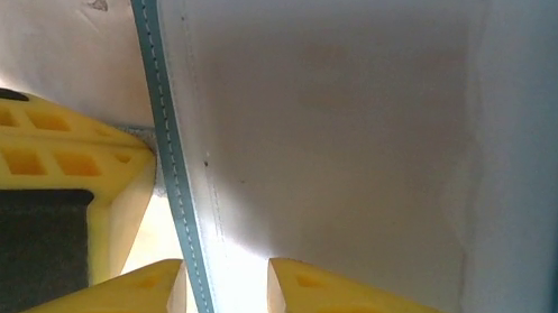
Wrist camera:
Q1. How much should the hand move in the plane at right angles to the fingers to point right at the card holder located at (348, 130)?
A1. 2.1 cm to the right, 3.6 cm up

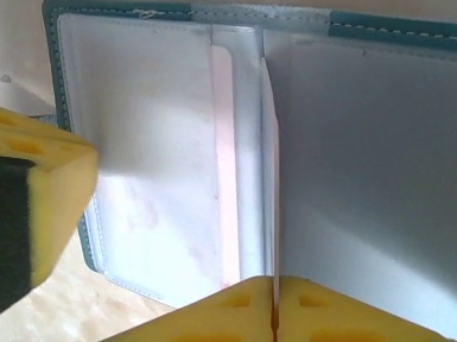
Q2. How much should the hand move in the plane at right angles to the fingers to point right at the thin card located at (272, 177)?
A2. 0.1 cm to the left, 0.4 cm up

